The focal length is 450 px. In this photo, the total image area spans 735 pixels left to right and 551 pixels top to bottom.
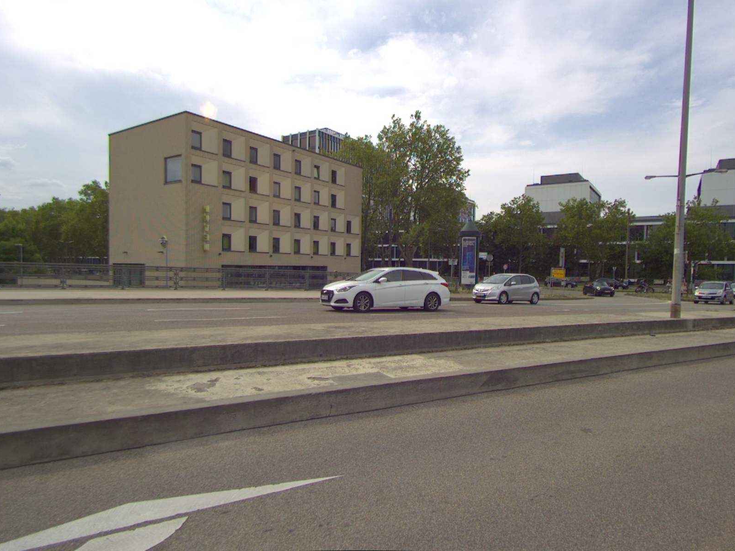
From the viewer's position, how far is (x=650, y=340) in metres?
8.82

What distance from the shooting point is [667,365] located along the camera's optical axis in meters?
7.64

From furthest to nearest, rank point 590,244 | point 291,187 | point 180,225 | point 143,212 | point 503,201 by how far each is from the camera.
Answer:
point 503,201 → point 590,244 → point 291,187 → point 143,212 → point 180,225

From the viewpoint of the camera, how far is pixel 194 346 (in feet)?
18.2

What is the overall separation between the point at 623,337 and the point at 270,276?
17.9 m

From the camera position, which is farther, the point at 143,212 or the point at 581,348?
the point at 143,212

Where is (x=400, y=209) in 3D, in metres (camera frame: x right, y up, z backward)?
(4.26, 8.21, -58.73)

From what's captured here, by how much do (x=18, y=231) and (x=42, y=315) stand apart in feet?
225

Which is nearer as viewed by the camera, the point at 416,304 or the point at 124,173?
the point at 416,304

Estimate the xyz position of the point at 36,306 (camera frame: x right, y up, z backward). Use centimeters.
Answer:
(-971, -86, -1315)

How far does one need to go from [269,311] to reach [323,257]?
40393 millimetres

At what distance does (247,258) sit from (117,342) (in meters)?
39.2

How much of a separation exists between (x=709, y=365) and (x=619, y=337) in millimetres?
1498

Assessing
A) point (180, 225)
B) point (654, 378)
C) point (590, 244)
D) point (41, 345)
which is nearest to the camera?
point (41, 345)

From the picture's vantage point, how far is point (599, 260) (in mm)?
74443

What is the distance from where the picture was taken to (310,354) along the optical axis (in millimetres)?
6172

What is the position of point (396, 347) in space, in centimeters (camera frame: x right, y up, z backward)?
(44, -107, -699)

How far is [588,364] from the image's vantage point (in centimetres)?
720

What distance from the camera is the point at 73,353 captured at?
4.80 meters

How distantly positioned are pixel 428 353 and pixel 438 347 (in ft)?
1.73

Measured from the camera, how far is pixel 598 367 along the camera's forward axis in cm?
734

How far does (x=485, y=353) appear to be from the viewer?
22.6ft

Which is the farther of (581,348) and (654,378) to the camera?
(581,348)
